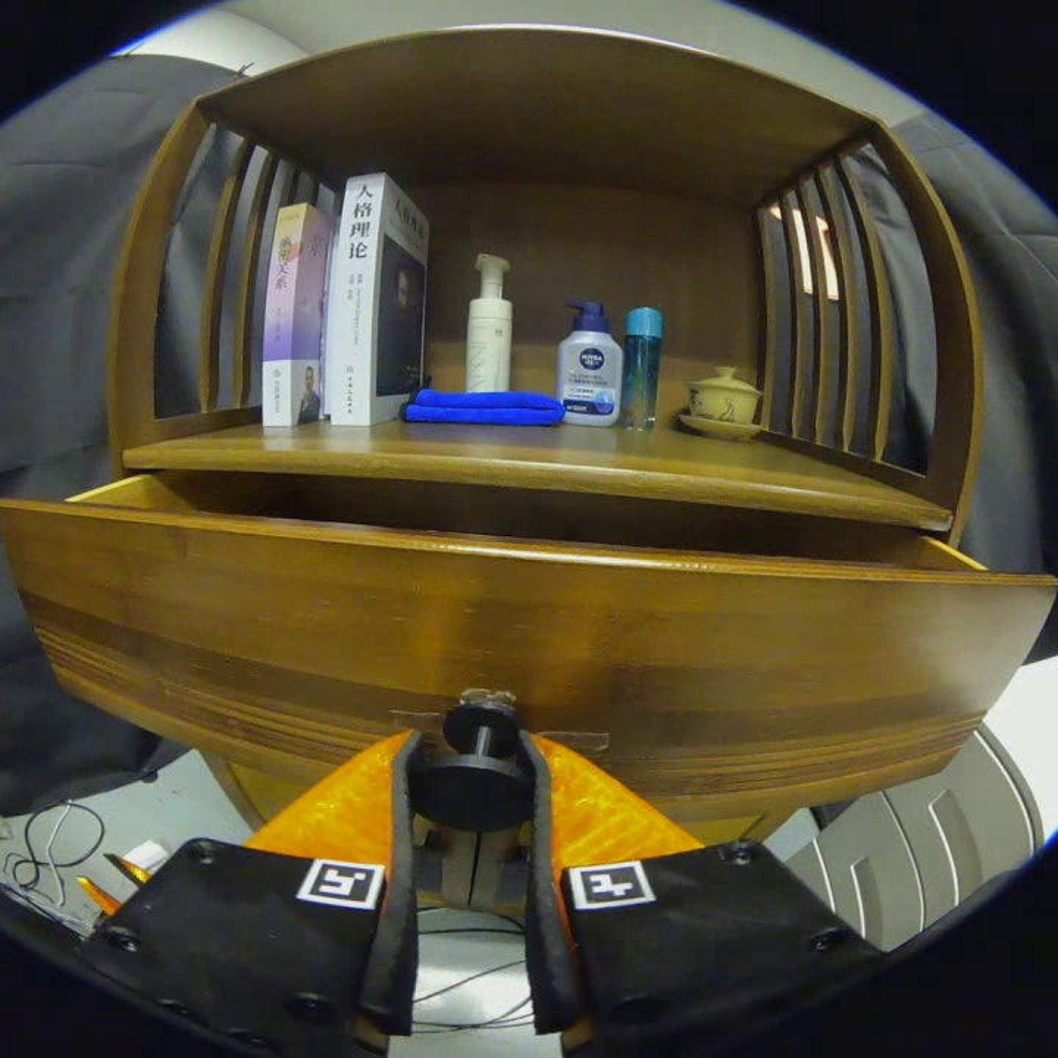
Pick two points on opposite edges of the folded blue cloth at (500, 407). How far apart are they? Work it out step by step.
Real size ≈ 13.1 cm
Endpoints: (407, 406), (563, 409)
Apparent size = √((563 − 407)² + (409 − 406)²) = 156 px
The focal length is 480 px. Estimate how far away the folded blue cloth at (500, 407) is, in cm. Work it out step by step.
Depth = focal length × real size ÷ apparent size = 480 × 13.1 ÷ 156 = 40.3 cm
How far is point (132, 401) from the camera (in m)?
0.249
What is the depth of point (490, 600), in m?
0.129
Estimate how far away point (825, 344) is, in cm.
31.6
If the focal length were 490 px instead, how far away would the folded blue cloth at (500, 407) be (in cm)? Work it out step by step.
Depth = focal length × real size ÷ apparent size = 490 × 13.1 ÷ 156 = 41.1 cm
